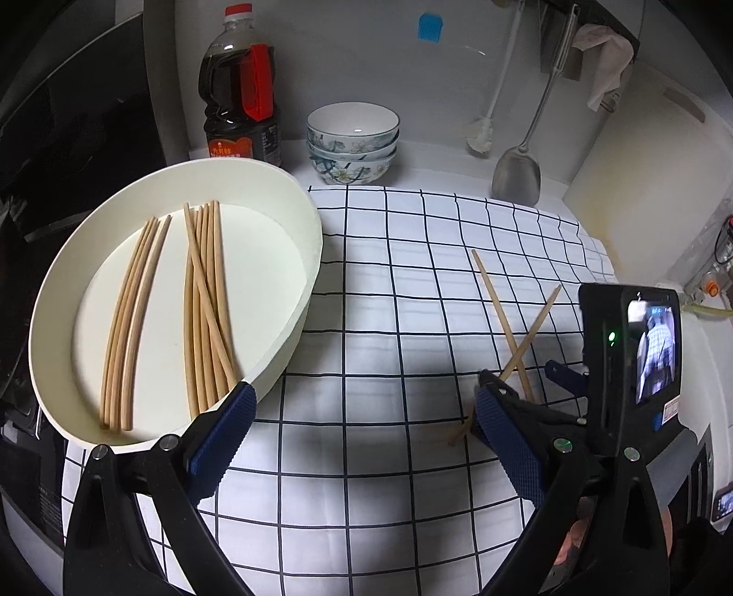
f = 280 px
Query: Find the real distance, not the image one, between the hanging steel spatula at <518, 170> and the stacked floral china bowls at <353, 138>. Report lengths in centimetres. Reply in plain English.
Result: Straight-line distance, the hanging steel spatula at <518, 170> to the stacked floral china bowls at <353, 138>: 25.0 cm.
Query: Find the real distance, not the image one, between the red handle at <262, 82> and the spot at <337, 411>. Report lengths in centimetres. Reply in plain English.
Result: Straight-line distance, the red handle at <262, 82> to the spot at <337, 411>: 33.3 cm.
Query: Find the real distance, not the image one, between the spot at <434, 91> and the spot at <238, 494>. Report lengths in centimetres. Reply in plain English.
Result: Straight-line distance, the spot at <434, 91> to the spot at <238, 494>: 51.7 cm.
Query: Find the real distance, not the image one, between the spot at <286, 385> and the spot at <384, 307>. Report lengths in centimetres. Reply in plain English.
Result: Straight-line distance, the spot at <286, 385> to the spot at <384, 307>: 11.1 cm.
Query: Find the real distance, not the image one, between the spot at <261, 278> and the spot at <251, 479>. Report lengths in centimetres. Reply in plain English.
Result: Straight-line distance, the spot at <261, 278> to the spot at <251, 479>: 16.2 cm.
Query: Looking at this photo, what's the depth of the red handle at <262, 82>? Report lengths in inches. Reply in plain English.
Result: Relative to the camera, the red handle at <262, 82> sits at a depth of 8.5 in.
